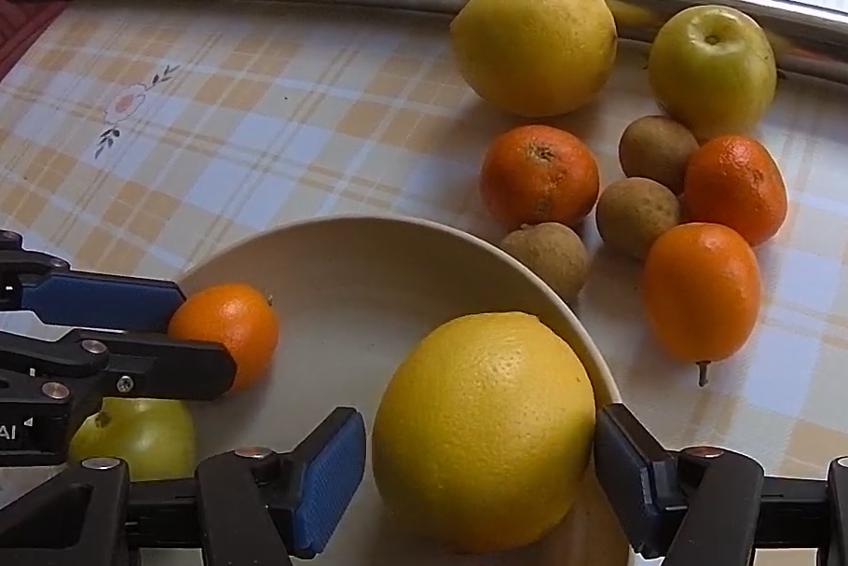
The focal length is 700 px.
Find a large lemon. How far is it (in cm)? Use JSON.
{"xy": [481, 440], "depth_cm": 13.0}
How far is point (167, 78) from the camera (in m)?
0.36
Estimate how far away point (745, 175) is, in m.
0.20
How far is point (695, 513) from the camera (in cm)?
7.9
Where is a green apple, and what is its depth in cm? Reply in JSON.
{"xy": [714, 74], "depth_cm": 21.3}
